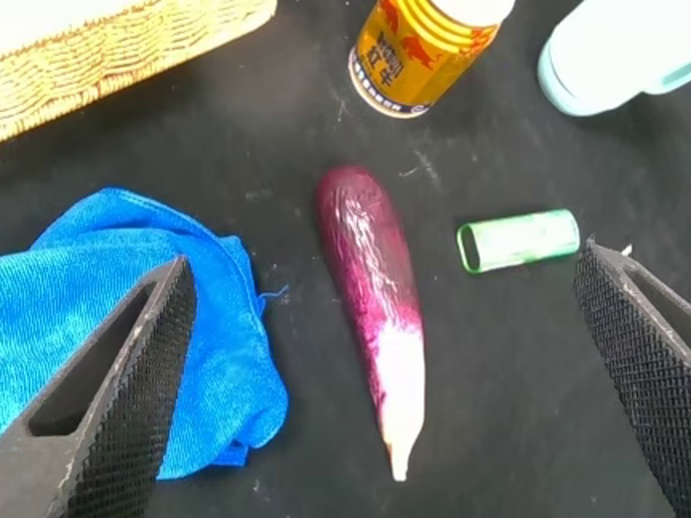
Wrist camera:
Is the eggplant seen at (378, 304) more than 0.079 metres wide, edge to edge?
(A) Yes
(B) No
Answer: B
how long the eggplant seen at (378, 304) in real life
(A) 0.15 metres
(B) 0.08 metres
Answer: A
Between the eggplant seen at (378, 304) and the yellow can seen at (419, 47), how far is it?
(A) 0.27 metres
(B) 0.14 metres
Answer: B
